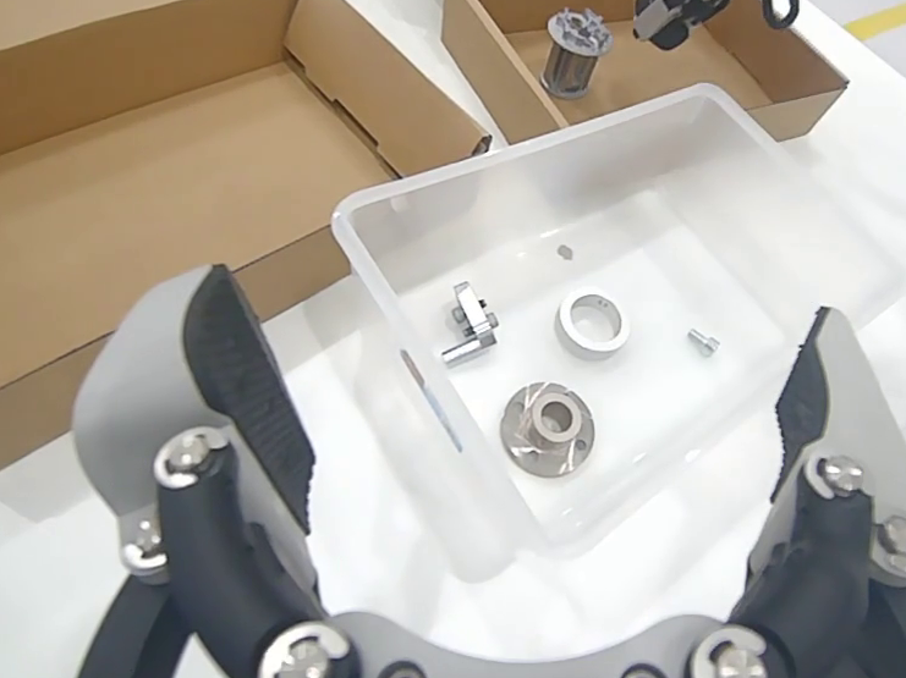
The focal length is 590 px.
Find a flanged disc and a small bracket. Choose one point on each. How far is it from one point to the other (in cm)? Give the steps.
Flanged disc: pixel (550, 430), depth ≈ 35.1 cm
Small bracket: pixel (471, 330), depth ≈ 37.0 cm
Difference in the image plane ≈ 7.6 cm
Depth difference = 37.0 - 35.1 = 1.9 cm
Straight-line distance = √(difference in the image plane² + depth difference²) = √(7.6² + 1.9²) = 7.8 cm
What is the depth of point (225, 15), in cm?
43.1
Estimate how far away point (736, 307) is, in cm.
44.7
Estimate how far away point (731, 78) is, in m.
0.607
